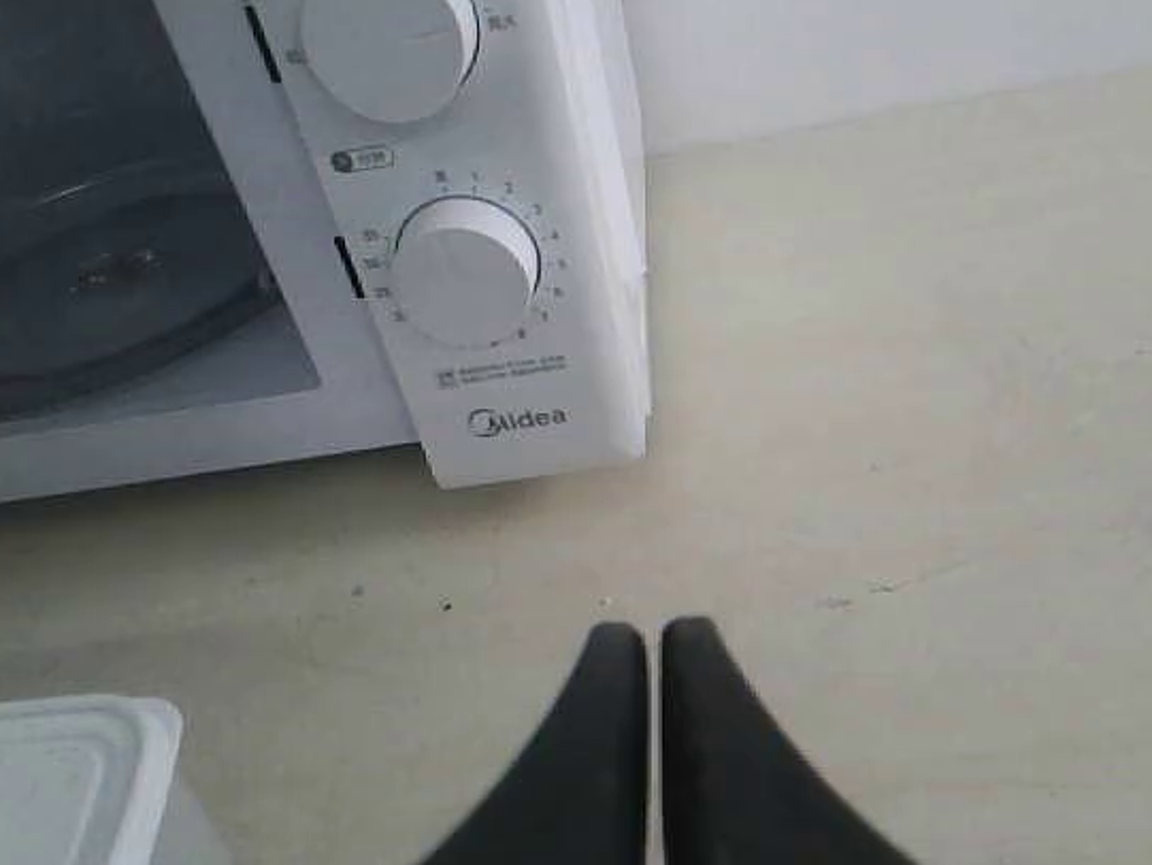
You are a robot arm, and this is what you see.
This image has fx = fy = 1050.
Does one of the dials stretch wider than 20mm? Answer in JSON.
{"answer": true}

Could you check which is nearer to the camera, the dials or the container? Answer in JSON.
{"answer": "container"}

